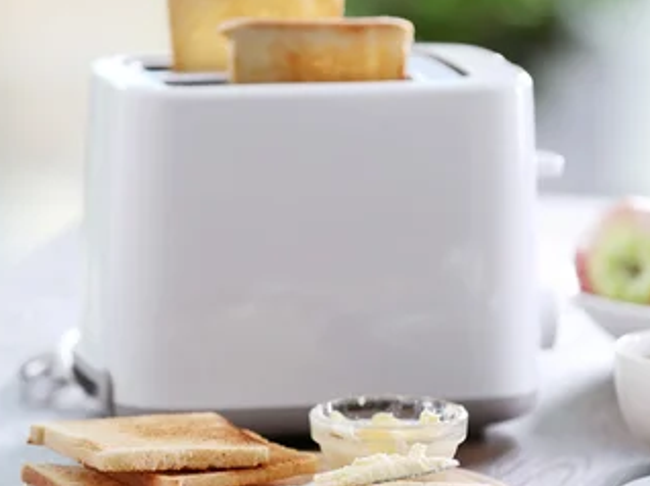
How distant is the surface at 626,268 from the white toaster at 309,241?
The vector from the white toaster at 309,241 to the surface at 626,268 has a length of 29 centimeters.

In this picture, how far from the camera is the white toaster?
Seen from the camera, the white toaster lies at a depth of 167 centimeters.

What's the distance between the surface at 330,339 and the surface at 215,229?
Straight-line distance, the surface at 330,339 to the surface at 215,229: 9 centimeters.

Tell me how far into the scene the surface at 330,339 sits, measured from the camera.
In this image, the depth of the surface at 330,339 is roughly 168 centimeters.

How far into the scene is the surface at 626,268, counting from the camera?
Along the camera's viewing axis, the surface at 626,268 is 188 centimeters out.

